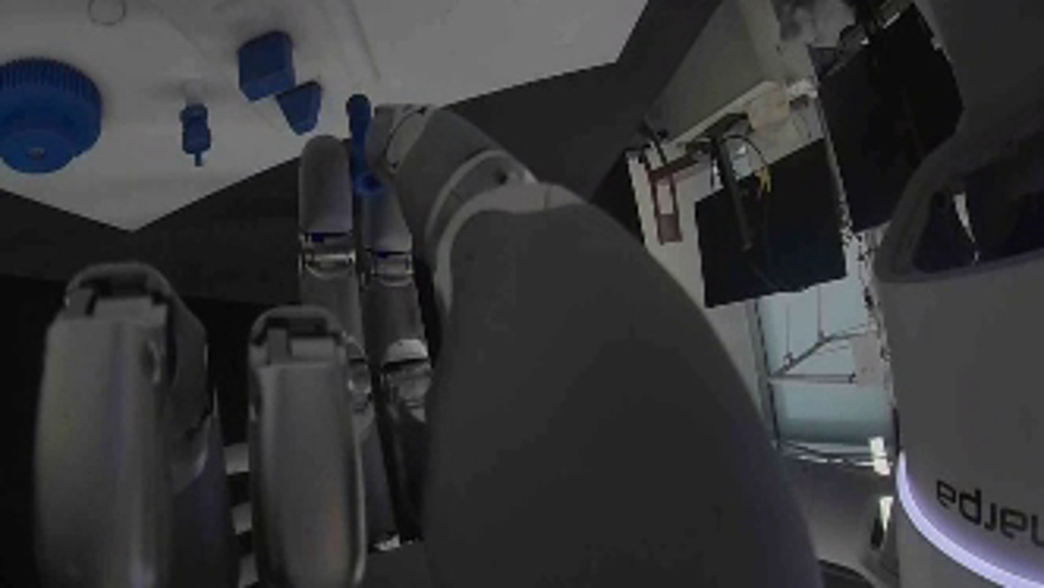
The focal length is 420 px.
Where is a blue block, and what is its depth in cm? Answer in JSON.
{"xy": [265, 70], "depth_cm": 15.1}
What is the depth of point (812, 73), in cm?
97.4
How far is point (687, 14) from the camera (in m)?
0.236
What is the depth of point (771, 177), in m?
1.160
